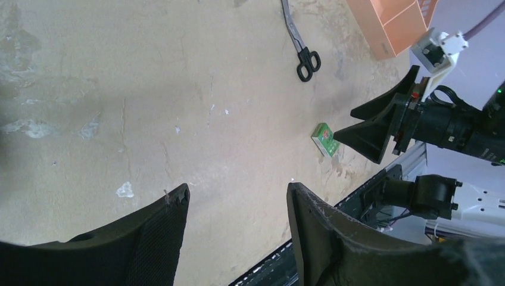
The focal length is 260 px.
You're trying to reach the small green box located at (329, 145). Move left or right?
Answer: right
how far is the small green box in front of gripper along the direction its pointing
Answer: 225 millimetres
